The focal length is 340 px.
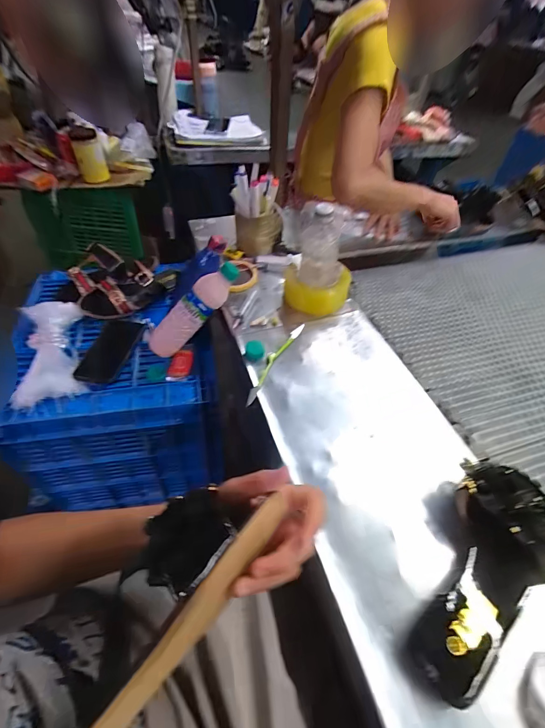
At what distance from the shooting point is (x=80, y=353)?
687 mm

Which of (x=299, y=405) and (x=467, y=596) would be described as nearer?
(x=467, y=596)

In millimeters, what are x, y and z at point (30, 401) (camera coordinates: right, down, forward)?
(-410, 64, 579)

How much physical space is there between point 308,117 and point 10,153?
43.17 inches

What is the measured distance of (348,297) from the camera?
73.3cm

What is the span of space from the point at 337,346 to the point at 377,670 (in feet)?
1.348

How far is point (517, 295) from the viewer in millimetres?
749

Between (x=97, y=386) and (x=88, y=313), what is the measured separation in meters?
0.195

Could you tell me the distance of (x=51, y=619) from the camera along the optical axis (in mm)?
346

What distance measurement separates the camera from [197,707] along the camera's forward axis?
30.6 cm

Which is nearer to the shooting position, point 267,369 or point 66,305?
point 267,369

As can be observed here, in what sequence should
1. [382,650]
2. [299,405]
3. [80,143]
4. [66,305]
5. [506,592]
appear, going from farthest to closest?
[80,143], [66,305], [299,405], [506,592], [382,650]

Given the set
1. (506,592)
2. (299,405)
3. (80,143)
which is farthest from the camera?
(80,143)

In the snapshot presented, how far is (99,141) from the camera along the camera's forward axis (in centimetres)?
108.5

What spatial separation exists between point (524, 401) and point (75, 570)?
0.659m

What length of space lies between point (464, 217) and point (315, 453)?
85.5 centimetres

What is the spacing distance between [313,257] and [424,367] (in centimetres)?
27.4

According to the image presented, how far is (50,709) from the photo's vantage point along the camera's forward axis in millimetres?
250

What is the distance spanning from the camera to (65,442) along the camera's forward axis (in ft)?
2.095

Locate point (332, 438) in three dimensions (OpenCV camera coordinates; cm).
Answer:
(8.1, 10.0, 46.3)

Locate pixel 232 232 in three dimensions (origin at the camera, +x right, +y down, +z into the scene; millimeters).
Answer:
(-101, -327, 852)

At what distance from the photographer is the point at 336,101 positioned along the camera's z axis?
73.0 centimetres

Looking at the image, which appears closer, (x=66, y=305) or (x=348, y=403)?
(x=348, y=403)
